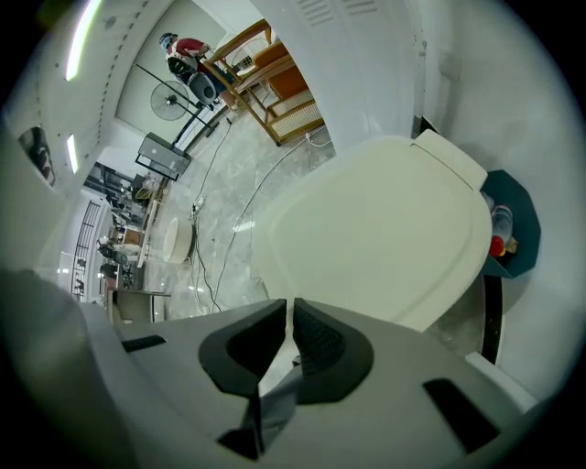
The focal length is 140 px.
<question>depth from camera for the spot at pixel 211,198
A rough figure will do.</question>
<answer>1.23 metres.</answer>
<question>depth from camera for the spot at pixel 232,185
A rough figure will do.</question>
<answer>1.08 metres.</answer>
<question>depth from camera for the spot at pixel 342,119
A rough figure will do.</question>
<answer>0.34 metres.</answer>
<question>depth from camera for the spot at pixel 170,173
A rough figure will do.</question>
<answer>2.44 metres.</answer>
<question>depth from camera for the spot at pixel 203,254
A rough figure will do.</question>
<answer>1.05 metres.</answer>
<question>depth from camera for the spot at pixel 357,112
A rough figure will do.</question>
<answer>0.28 metres.</answer>
